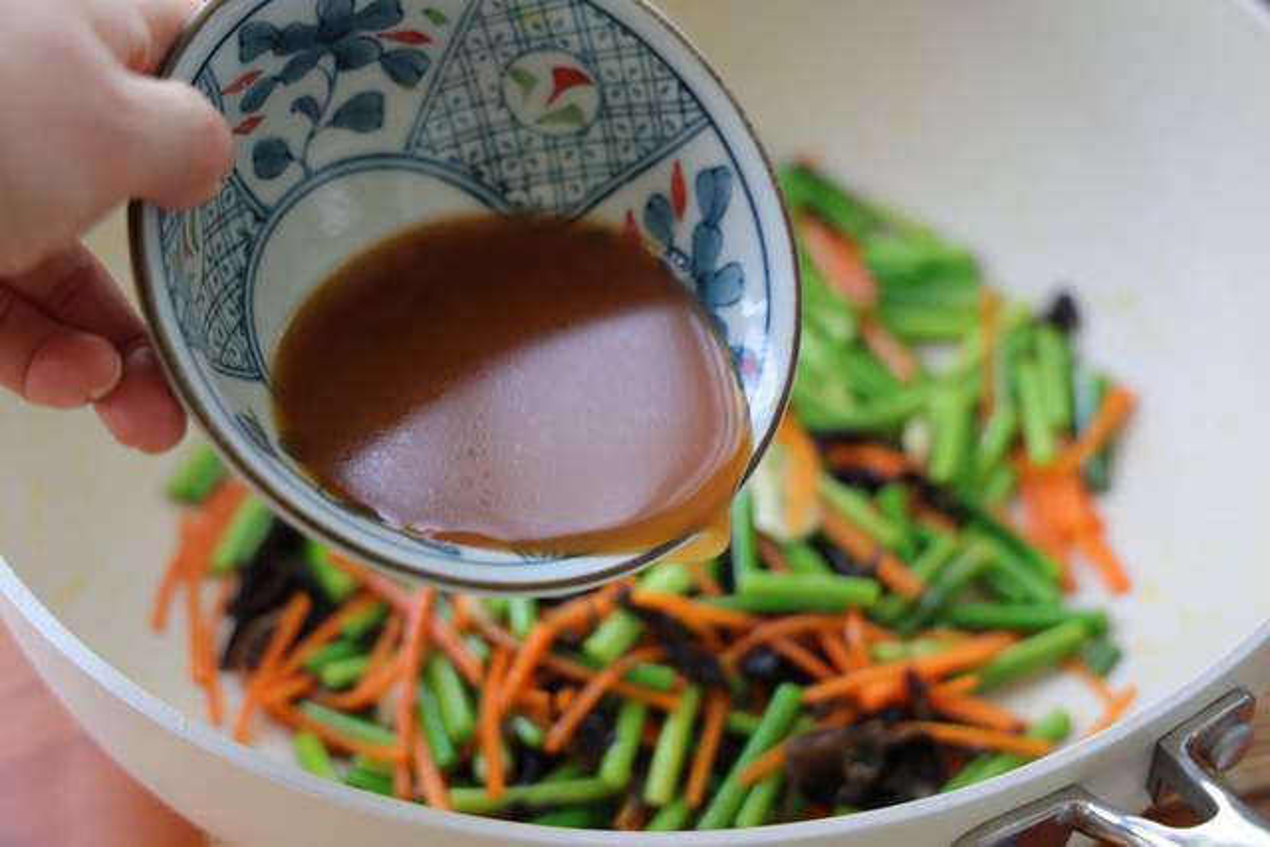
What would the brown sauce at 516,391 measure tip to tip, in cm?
8.3
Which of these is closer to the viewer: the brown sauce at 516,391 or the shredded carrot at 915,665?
brown sauce
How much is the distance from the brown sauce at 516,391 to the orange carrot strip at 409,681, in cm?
9.6
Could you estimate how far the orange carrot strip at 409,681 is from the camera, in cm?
46.5
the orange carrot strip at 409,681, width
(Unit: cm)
0.3
